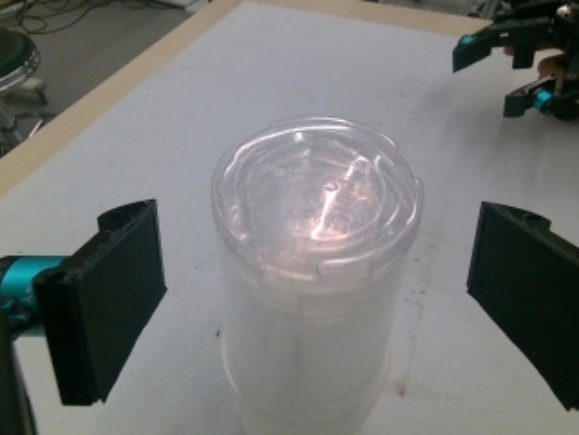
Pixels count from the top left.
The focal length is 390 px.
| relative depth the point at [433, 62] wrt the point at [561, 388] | 40.9 centimetres |
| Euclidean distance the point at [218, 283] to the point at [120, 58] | 167.7 centimetres |
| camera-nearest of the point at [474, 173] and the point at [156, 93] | the point at [474, 173] |
